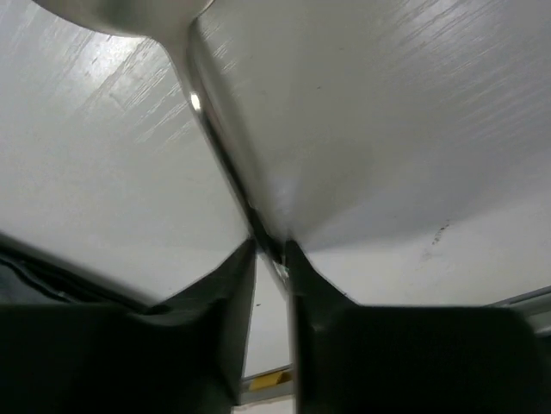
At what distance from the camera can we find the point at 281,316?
0.625 feet

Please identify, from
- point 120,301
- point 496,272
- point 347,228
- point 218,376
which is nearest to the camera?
point 218,376

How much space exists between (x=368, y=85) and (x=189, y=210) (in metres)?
0.078

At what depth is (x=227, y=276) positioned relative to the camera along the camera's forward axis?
10.1 centimetres

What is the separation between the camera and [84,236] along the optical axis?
14.2cm

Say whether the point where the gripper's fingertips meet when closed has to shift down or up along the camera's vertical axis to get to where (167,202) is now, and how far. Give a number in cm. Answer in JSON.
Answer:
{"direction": "up", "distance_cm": 2.0}

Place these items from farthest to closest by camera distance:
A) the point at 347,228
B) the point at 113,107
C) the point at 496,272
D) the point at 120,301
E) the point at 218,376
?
the point at 120,301 > the point at 496,272 > the point at 347,228 > the point at 113,107 > the point at 218,376

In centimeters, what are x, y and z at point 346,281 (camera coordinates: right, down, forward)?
(3.1, 3.7, 16.4)

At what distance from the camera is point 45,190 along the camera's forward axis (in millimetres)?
123

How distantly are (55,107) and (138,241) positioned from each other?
6.4 centimetres

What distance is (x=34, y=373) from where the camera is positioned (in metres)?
0.030

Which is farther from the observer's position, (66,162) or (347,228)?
(347,228)

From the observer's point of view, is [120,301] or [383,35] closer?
[383,35]

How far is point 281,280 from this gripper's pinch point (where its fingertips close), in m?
0.024

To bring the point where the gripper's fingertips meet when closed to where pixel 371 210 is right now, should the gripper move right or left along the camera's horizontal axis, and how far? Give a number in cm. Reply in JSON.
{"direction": "right", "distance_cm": 3.9}

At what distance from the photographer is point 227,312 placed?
0.254 feet

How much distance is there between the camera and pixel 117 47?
86 millimetres

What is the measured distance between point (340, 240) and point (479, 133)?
6.4cm

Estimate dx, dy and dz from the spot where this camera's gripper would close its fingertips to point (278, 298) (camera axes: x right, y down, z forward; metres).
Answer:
(0.003, 0.030, 0.027)

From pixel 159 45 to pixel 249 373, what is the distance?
0.791 feet

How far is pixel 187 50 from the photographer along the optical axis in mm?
85

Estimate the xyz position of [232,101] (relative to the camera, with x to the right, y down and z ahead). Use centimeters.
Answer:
(-1.4, -2.9, 9.6)

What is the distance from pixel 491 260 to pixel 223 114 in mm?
132

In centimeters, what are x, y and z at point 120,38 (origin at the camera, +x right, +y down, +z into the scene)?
(-4.1, -4.2, 8.5)

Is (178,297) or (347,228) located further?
(347,228)

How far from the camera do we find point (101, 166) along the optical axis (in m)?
0.115
